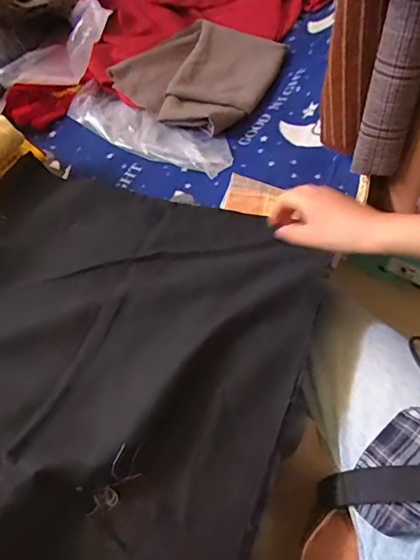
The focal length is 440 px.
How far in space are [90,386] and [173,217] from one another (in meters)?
0.271

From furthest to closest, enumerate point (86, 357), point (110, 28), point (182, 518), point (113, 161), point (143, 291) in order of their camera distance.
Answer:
point (110, 28), point (113, 161), point (143, 291), point (86, 357), point (182, 518)

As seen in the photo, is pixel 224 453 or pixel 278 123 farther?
pixel 278 123

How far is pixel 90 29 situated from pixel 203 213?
423 mm

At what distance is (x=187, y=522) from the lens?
0.408 m

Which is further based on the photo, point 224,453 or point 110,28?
point 110,28

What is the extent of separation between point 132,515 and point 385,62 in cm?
54.7

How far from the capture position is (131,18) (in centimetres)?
89.7

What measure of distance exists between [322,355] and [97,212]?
14.02 inches

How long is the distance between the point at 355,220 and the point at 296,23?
719mm

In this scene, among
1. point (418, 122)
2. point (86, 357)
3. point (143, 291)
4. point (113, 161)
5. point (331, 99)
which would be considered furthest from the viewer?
point (113, 161)

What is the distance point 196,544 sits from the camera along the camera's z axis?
1.319 ft

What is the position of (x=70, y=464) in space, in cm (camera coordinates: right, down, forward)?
(-12.7, 16.8, 39.8)

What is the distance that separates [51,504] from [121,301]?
21.7cm

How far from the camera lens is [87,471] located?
40.0cm

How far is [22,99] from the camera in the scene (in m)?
0.787

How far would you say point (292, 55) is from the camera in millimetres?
874

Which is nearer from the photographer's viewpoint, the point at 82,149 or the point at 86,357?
the point at 86,357

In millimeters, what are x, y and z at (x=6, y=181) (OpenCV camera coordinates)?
(-290, -140, 621)

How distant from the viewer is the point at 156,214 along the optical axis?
0.617 meters

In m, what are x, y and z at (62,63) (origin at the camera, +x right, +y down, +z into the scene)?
(-0.266, -0.392, 0.790)

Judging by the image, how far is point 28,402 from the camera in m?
0.428

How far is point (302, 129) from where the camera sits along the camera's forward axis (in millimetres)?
744
